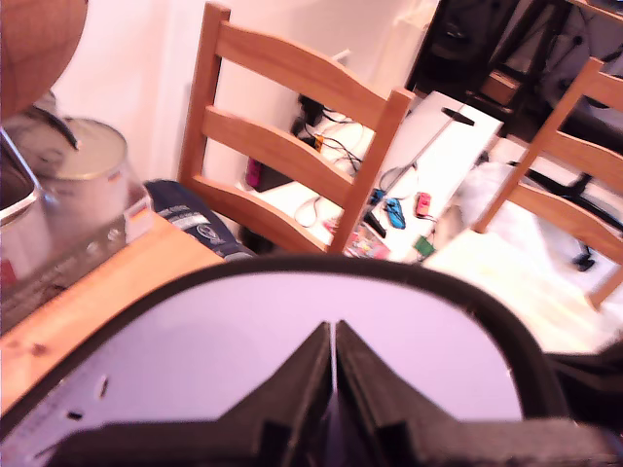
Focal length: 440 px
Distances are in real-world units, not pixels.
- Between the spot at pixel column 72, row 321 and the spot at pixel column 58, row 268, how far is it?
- 6.1 centimetres.
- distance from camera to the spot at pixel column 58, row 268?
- 48.8 centimetres.
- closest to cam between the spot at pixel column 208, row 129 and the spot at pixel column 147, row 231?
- The spot at pixel column 147, row 231.
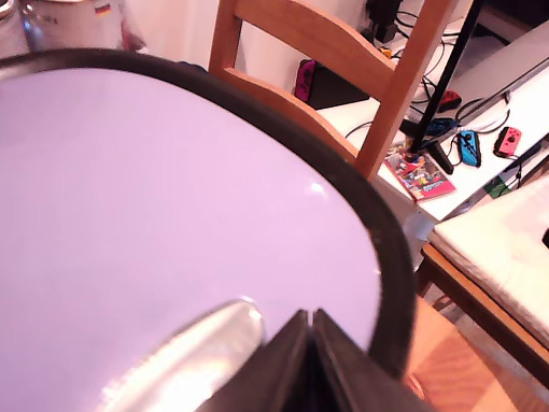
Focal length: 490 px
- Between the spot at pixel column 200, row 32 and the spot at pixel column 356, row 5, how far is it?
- 53.0 centimetres.
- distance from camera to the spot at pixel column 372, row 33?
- 146.8 centimetres.
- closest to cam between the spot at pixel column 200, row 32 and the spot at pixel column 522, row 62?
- The spot at pixel column 200, row 32.
